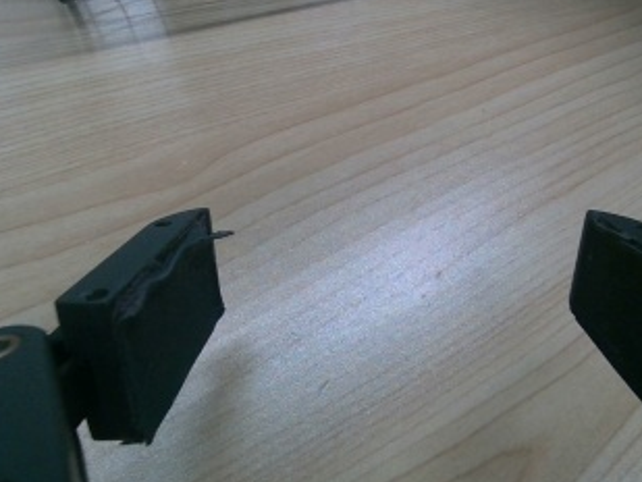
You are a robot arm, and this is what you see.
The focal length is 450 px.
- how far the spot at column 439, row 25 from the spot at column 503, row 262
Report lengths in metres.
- Looks like 0.131 m.
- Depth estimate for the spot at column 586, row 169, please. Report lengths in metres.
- It's 0.172 m away.
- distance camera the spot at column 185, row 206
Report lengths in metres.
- I'd say 0.149 m.
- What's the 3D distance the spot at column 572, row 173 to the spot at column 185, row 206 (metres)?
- 0.145 m or so.
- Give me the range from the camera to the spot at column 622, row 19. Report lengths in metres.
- 0.235 m or so.
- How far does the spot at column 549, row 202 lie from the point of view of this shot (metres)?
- 0.161 m from the camera.
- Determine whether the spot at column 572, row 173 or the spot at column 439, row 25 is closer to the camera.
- The spot at column 572, row 173 is closer to the camera.
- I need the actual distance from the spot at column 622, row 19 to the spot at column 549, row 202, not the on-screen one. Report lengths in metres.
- I'd say 0.157 m.
